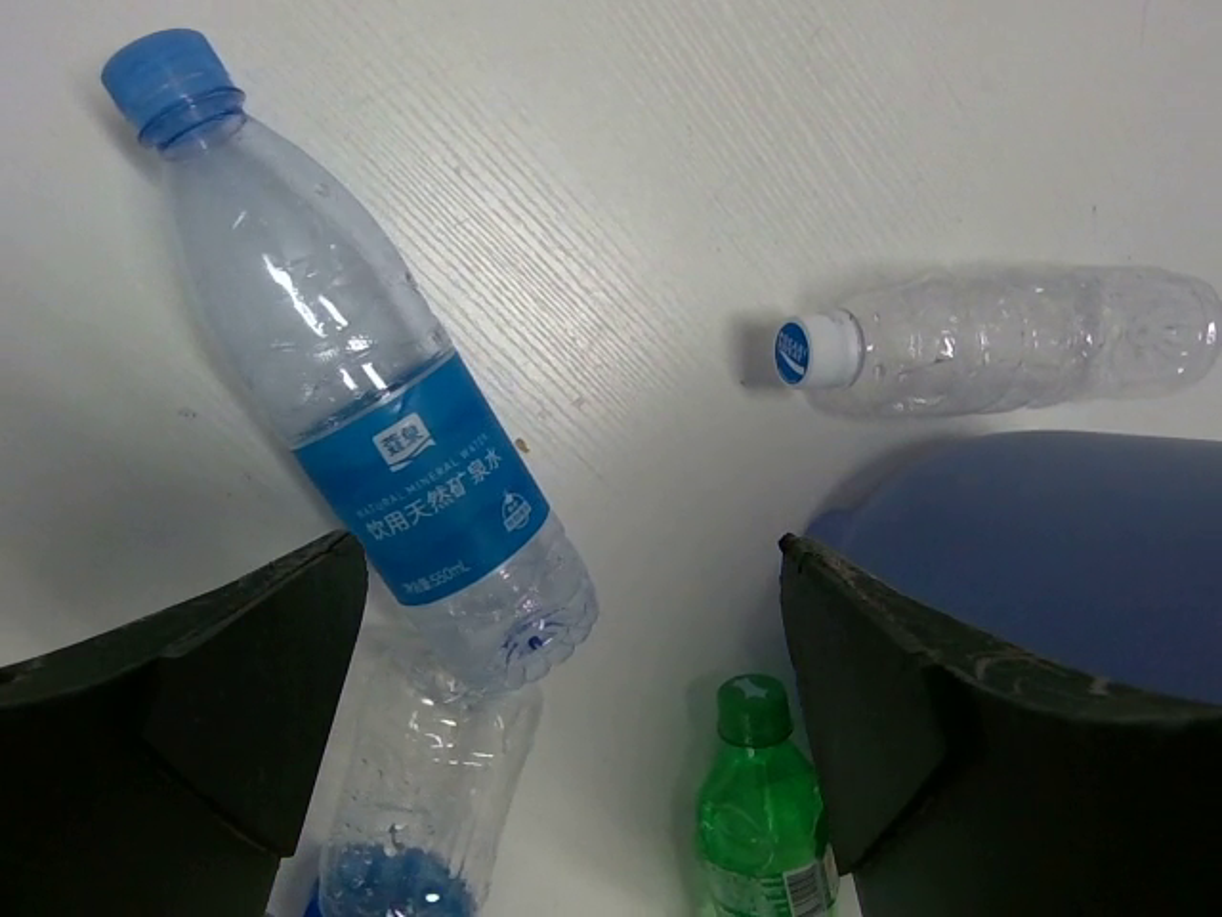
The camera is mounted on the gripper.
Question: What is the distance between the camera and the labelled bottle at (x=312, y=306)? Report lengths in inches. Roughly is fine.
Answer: 9 inches

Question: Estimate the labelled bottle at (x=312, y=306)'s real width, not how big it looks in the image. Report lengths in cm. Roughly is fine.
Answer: 6 centimeters

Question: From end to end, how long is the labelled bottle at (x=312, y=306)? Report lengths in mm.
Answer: 225 millimeters

